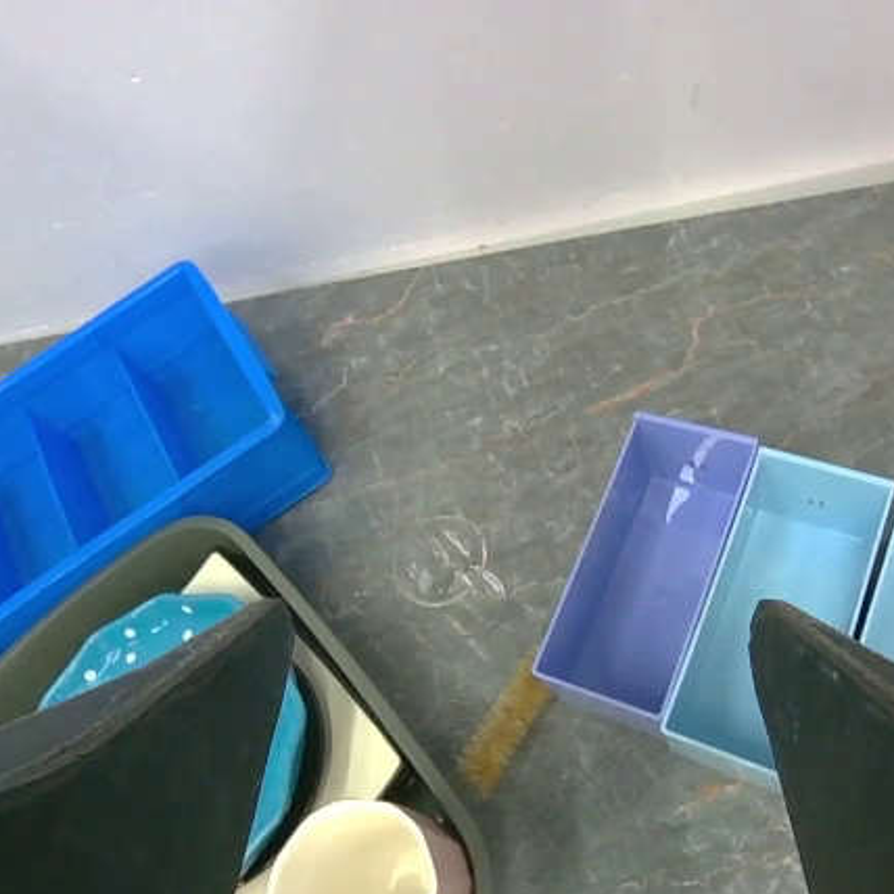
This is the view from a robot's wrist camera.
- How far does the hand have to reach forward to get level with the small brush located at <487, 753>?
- Still 120 mm.
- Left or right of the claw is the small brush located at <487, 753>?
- Left.
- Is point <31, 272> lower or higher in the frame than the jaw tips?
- Point <31, 272> is higher in the frame.
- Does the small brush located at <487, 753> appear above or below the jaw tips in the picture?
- The small brush located at <487, 753> appears below the jaw tips in the picture.
